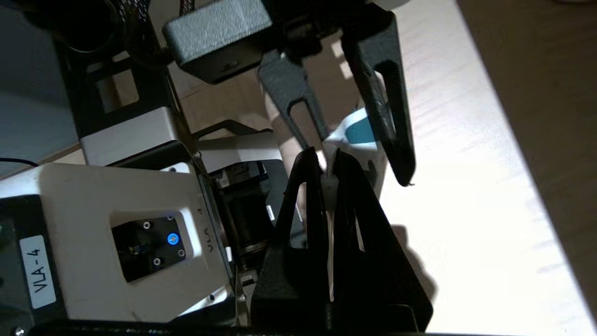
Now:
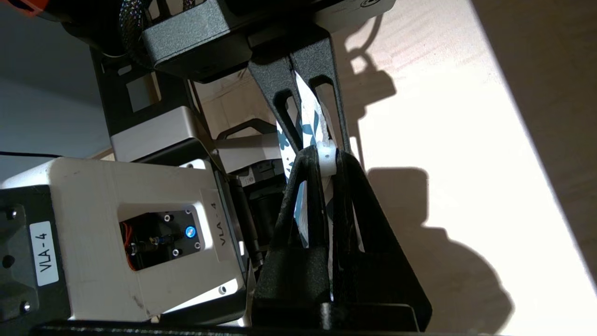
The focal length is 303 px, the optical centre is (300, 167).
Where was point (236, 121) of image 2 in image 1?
[206, 122]
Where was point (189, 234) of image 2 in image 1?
[171, 241]
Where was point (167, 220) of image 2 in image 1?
[146, 228]
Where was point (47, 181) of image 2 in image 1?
[37, 190]
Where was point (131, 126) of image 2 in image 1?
[105, 128]
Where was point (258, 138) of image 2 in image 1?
[233, 140]
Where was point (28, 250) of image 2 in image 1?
[19, 269]
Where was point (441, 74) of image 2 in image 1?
[436, 81]
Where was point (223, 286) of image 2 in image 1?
[211, 295]
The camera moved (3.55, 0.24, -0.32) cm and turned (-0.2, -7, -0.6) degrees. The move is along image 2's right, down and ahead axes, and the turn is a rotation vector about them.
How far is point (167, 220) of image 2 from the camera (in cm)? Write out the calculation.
In image 1: (146, 228)
Lens distortion: small
Corrected for the turn = (146, 228) rotated by (0.2, 7, 0.6) degrees = (190, 222)
Disparity in x = 190 - 167 = 23 px
Pixels from centre = 190 - 300 = -110 px
Depth = (focal length * move right - pixels from centre * move ahead) / disparity = (303 * 3.55 - (-110) * (-0.32)) / 23 = (1075.65 - 35.2) / 23 = 1040.45 / 23 = 45.2 cm
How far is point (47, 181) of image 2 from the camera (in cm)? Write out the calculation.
In image 1: (37, 190)
Lens distortion: small
Corrected for the turn = (37, 190) rotated by (0.2, 7, 0.6) degrees = (96, 185)
Disparity in x = 96 - 47 = 49 px
Pixels from centre = 96 - 300 = -204 px
Depth = (focal length * move right - pixels from centre * move ahead) / disparity = (303 * 3.55 - (-204) * (-0.32)) / 49 = (1075.65 - 65.28) / 49 = 1010.37 / 49 = 20.6 cm
